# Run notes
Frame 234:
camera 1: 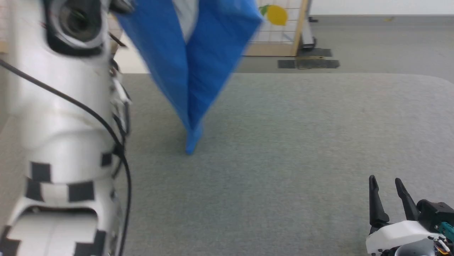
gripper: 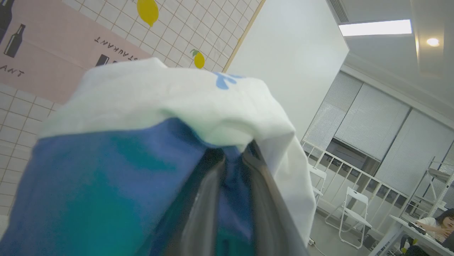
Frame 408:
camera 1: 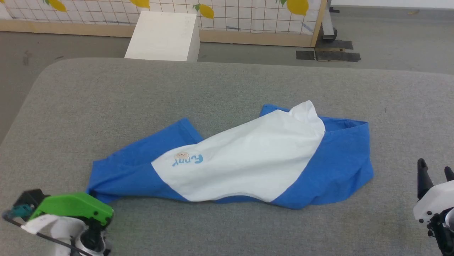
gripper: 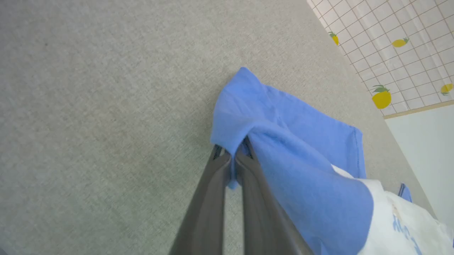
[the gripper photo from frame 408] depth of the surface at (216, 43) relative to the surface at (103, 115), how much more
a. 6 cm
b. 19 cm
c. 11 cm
a.
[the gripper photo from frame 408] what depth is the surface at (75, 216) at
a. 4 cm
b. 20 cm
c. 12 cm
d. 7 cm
c.
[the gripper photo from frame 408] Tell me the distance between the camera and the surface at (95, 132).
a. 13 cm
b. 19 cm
a.
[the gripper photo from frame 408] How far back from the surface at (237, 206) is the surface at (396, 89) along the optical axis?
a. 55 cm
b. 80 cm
a.
